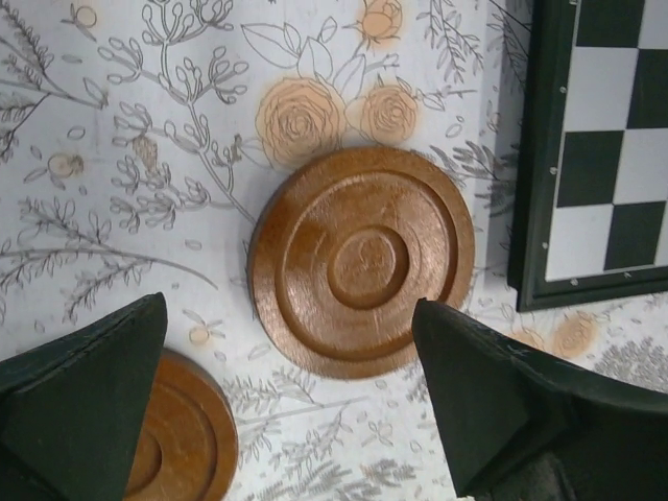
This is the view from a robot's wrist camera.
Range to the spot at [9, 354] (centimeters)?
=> 17.1 cm
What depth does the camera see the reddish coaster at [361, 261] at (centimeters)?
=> 20.9 cm
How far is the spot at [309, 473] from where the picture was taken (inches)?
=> 9.2 in
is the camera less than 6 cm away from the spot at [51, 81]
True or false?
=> false
